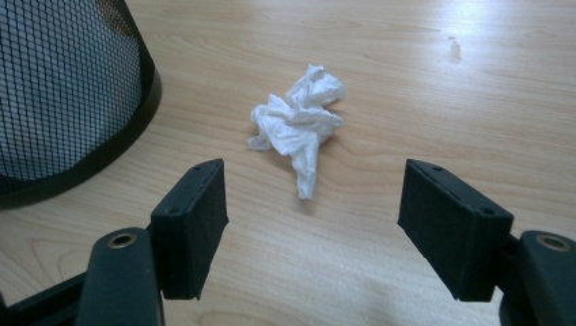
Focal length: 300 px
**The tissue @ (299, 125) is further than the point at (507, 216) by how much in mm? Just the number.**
124

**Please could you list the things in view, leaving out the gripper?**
Crumpled tissue, mesh bin, wooden surface

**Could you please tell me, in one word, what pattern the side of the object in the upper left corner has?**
Mesh

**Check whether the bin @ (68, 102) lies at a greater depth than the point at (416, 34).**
no

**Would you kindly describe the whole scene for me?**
A crumpled white tissue lies on a pale wood-grain surface, between and beyond two black gripper fingers. Part of a dark mesh bin is visible at the upper left, and light reflects off the surface at the upper right.

